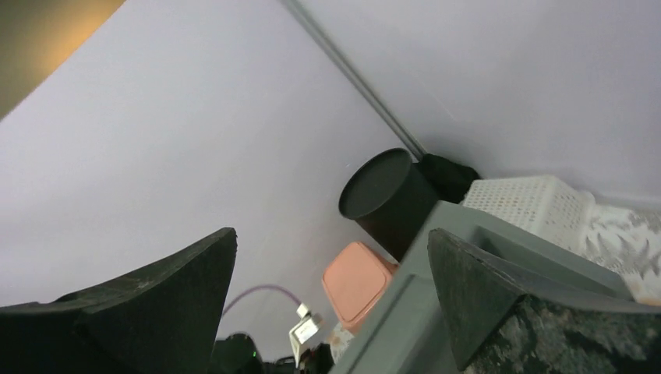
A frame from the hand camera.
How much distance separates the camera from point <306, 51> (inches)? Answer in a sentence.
Along the camera's viewing axis, point <306, 51> is 35.5 inches out.
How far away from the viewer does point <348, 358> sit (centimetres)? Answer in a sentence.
Measured from the camera, point <348, 358> is 28.5 centimetres away.
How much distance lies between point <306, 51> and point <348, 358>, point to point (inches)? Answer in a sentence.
The vector from point <306, 51> to point <348, 358> has a length of 31.8 inches.
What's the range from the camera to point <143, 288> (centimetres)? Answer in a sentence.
The distance between the lens and point <143, 288> is 8.0 centimetres.
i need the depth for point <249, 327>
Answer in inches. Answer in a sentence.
The z-distance from the camera to point <249, 327> is 37.1 inches.
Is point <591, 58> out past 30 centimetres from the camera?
Yes
